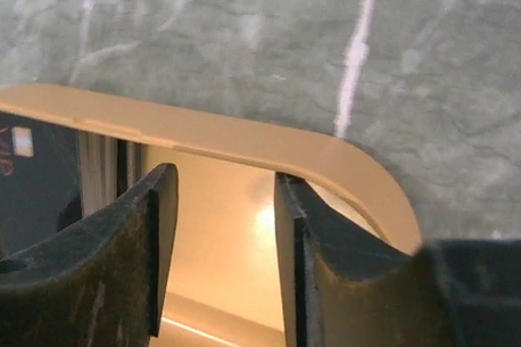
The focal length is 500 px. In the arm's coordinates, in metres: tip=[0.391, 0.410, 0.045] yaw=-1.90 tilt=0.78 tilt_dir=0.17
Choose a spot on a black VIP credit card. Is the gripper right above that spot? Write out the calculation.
Black VIP credit card: at (25, 146)
Where the gripper would land: (267, 150)
Gap right in the image: about -0.087 m
Gap up in the image: about -0.001 m
Image right, in the arm's axes = (cos(yaw), sin(yaw)) = (cos(-1.90), sin(-1.90)) = (-0.323, -0.946)
Image up, in the arm's axes = (-sin(yaw), cos(yaw)) = (0.946, -0.323)
Move = gap right * image right + gap up * image up = -0.087 * (-0.323, -0.946) + (-0.001) * (0.946, -0.323) = (0.027, 0.083) m
New position = tip + move = (0.391, 0.410) + (0.027, 0.083) = (0.418, 0.493) m
Length of the move = sqrt(0.027^2 + 0.083^2) = 0.087 m
Lined up (within 0.02 m)? 0.087 >= 0.02, so no
